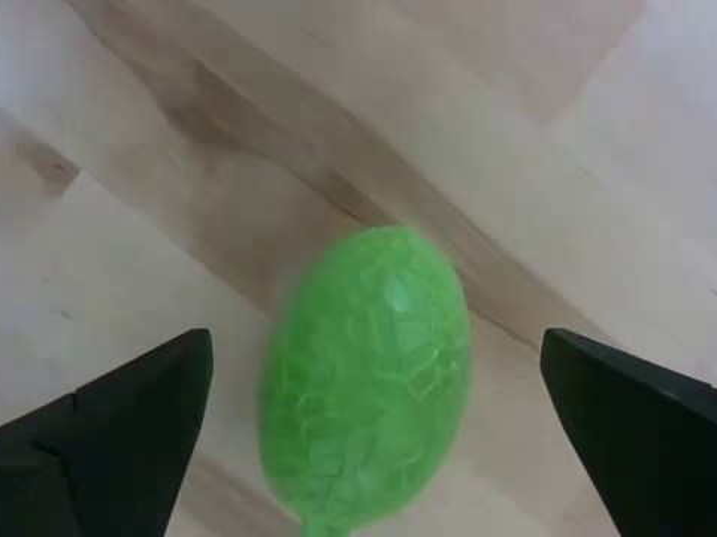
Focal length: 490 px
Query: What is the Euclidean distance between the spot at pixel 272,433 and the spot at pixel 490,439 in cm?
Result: 7.2
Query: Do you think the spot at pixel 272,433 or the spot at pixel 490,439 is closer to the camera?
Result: spot at pixel 272,433
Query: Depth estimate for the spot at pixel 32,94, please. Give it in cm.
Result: 13.3
